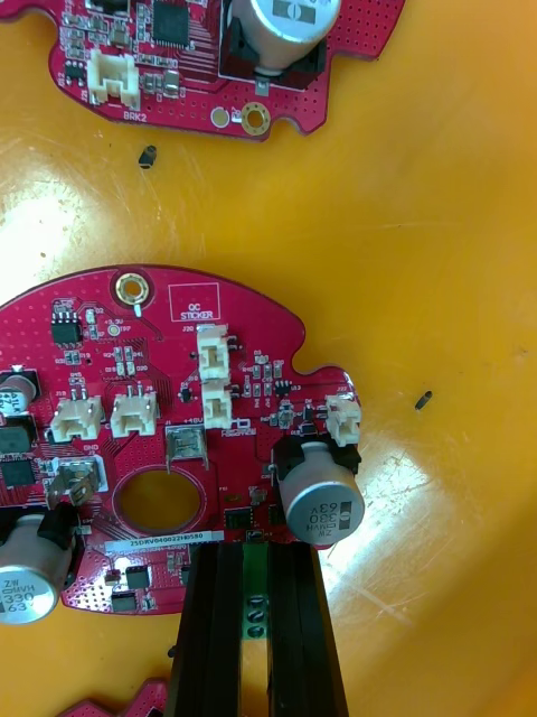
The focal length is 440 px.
Q1. Depth to pixel [302, 288], please. Give it in cm. Reply in plain English.
A1. 10.1 cm, roughly.

Q2. How long would a straight line from pixel [373, 611] to pixel [95, 698] be? Give it in cm. Reply in plain English.
A2. 8.0 cm or so.

Q3. Compute the depth of pixel [130, 522] in camera coordinates. Give it in cm. Reply in plain English.
A3. It's 10.0 cm away.

Q4. whats closer to the camera pixel [95, 698] or pixel [48, 111]
Reply in plain English.
A4. Pixel [48, 111] is nearer the lens.

Q5. how far apart pixel [130, 522] and pixel [302, 288]
Give it in cm. Reply in plain English.
A5. About 6.6 cm, straight-line.

